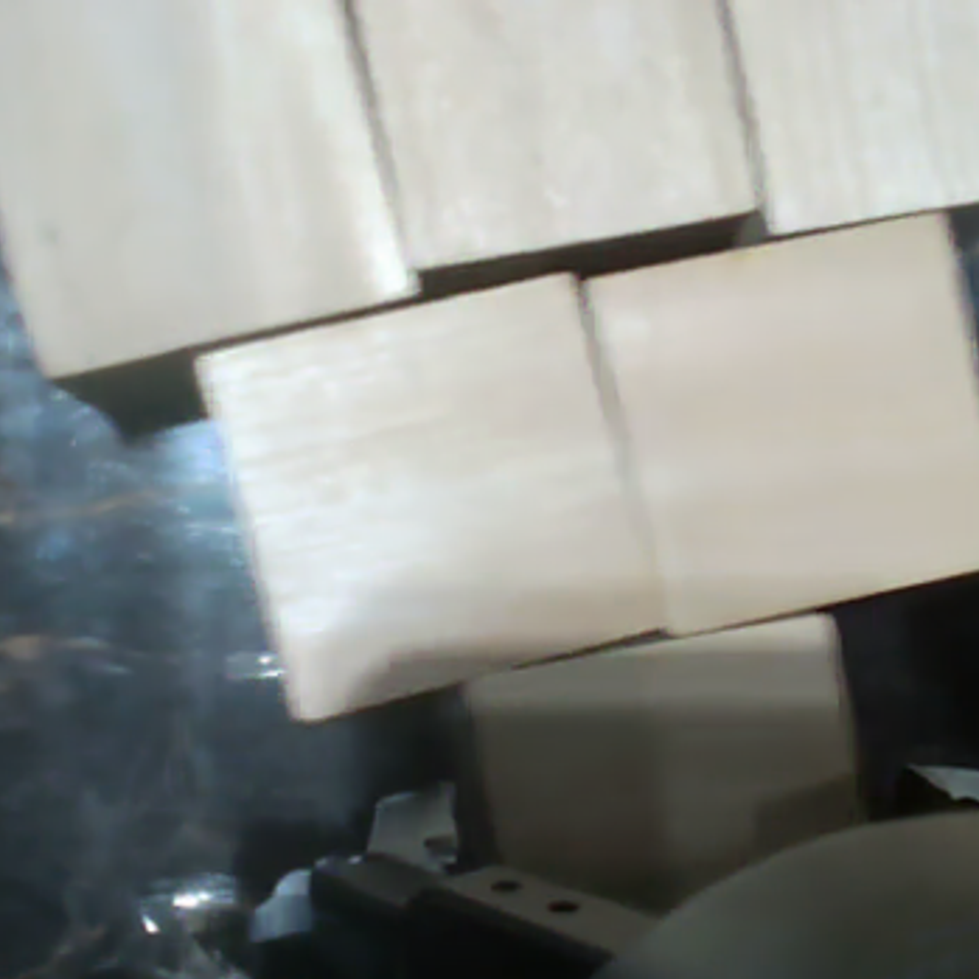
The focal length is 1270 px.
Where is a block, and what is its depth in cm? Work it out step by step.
Pixel: (413, 424)
Edge pixels: (251, 541), (613, 442)
Apparent size = sqrt((613 - 251)^2 + (541 - 442)^2) = 375 px
Real size: about 5.8 cm
Distance = focal length * real size / apparent size = 1270 * 5.8 / 375 = 19.6 cm
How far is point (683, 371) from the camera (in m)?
0.202
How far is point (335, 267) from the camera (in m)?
0.194
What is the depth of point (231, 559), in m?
0.249
